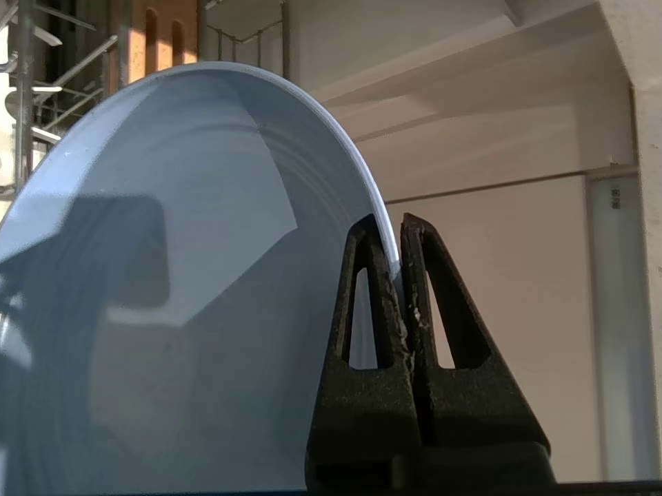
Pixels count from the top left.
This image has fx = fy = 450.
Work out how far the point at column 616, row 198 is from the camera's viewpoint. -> approx. 31.0 cm
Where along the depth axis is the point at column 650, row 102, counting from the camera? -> approx. 26.5 cm
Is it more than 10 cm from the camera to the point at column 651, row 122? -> yes
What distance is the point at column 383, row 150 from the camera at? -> approx. 42.3 cm
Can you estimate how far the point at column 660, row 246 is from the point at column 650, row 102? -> approx. 9.0 cm
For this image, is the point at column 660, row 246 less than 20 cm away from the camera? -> no
